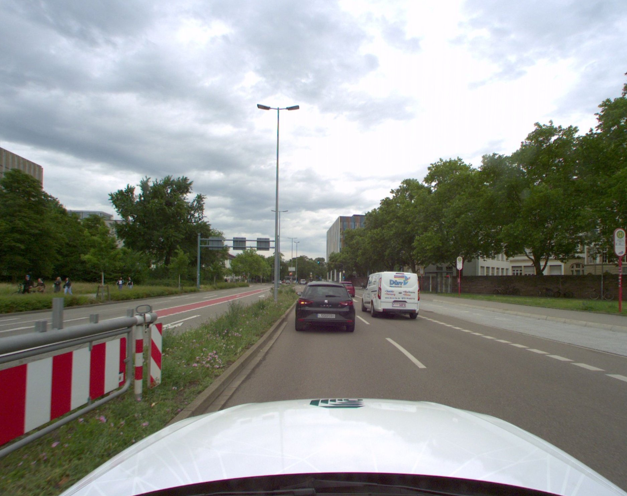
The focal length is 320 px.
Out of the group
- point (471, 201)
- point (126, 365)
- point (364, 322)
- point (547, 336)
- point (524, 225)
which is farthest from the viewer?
point (471, 201)

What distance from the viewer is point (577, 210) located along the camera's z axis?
2687cm

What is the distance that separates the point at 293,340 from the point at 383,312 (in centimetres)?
638

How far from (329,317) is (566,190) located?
3158 centimetres

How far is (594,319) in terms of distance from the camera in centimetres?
1127

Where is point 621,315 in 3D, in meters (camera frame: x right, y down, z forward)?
(12.50, 2.69, 12.23)

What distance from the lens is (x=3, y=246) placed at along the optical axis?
96.4ft

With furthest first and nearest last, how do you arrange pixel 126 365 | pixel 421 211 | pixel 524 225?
1. pixel 421 211
2. pixel 524 225
3. pixel 126 365

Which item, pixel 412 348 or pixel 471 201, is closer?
pixel 412 348

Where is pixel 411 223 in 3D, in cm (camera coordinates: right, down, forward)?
(1425, -344, 4615)

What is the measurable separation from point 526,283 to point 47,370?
1603 inches

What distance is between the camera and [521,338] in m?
8.55

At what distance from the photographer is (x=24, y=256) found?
103ft

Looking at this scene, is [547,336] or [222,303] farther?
[222,303]

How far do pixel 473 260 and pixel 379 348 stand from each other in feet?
182

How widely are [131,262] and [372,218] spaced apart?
3501 centimetres

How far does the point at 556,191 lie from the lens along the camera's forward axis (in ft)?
85.9

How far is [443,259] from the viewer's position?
4942 centimetres

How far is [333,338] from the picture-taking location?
8.12 meters

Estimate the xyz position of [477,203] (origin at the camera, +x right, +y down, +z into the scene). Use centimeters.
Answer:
(1980, -522, 3834)

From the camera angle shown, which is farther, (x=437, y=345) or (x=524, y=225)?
(x=524, y=225)

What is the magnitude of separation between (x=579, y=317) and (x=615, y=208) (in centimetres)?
1956

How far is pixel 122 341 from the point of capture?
11.5 feet
